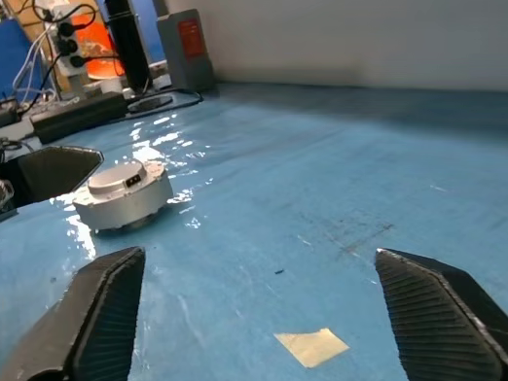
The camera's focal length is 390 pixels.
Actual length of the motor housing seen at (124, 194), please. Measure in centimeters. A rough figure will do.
around 9 cm

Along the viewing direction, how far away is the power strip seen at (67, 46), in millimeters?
875 mm from the camera.

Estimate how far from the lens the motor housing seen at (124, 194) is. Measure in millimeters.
The motor housing seen at (124, 194) sits about 324 mm away.

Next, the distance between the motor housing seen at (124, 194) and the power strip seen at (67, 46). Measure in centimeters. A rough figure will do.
Roughly 72 cm.

